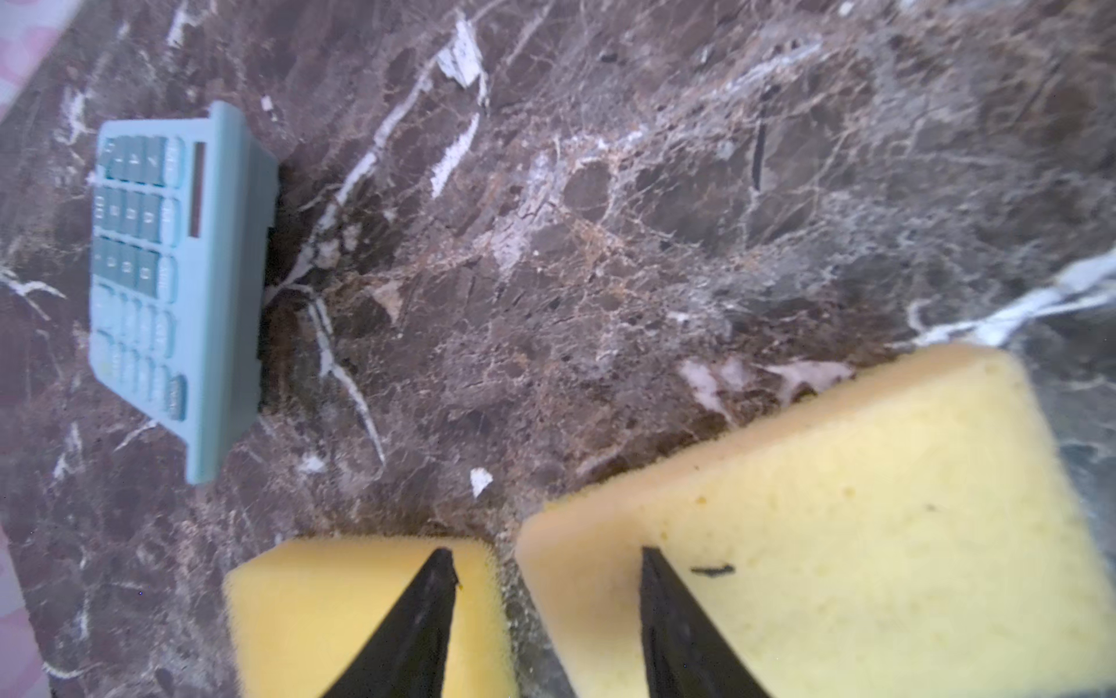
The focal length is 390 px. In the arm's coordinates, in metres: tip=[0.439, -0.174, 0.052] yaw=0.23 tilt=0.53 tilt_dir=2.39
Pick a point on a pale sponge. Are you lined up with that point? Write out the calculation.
Pale sponge: at (311, 597)
Where the gripper would land: (556, 550)
Gap right in the picture: about -0.092 m
Gap up in the picture: about -0.034 m
Picture right, in the arm's axes = (cos(yaw), sin(yaw)) = (cos(0.23), sin(0.23)) = (0.974, 0.228)
Picture up, in the arm's axes = (-sin(yaw), cos(yaw)) = (-0.228, 0.974)
Move = gap right * picture right + gap up * picture up = -0.092 * (0.974, 0.228) + (-0.034) * (-0.228, 0.974) = (-0.082, -0.054) m
Goal = tip + move = (0.439, -0.174) + (-0.082, -0.054) = (0.357, -0.228) m
Distance to move = sqrt((-0.082)^2 + (-0.054)^2) = 0.098 m
Lined up (within 0.02 m)? 0.098 >= 0.02, so no
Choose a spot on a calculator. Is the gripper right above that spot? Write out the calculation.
Calculator: at (183, 175)
Where the gripper would land: (556, 550)
Gap right in the picture: about -0.154 m
Gap up in the picture: about 0.112 m
Picture right, in the arm's axes = (cos(yaw), sin(yaw)) = (cos(0.23), sin(0.23)) = (0.974, 0.228)
Picture up, in the arm's axes = (-sin(yaw), cos(yaw)) = (-0.228, 0.974)
Move = gap right * picture right + gap up * picture up = -0.154 * (0.974, 0.228) + 0.112 * (-0.228, 0.974) = (-0.176, 0.074) m
Goal = tip + move = (0.439, -0.174) + (-0.176, 0.074) = (0.263, -0.100) m
Distance to move = sqrt((-0.176)^2 + 0.074^2) = 0.191 m
Lined up (within 0.02 m)? 0.191 >= 0.02, so no
